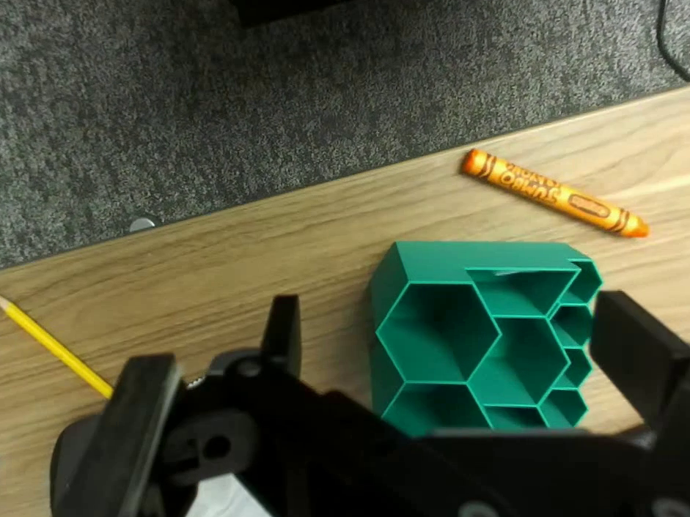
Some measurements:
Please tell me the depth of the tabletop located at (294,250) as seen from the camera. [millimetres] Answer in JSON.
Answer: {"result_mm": 358}
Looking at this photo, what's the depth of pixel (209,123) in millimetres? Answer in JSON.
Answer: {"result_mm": 1075}
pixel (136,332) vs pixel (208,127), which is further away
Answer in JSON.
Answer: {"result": "pixel (208,127)"}
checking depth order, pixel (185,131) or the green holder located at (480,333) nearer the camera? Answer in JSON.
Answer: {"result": "green holder located at (480,333)"}
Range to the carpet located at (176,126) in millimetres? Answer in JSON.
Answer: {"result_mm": 1081}
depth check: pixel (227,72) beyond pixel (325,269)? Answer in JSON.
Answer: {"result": true}
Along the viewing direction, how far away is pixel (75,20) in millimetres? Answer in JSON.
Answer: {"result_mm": 1043}
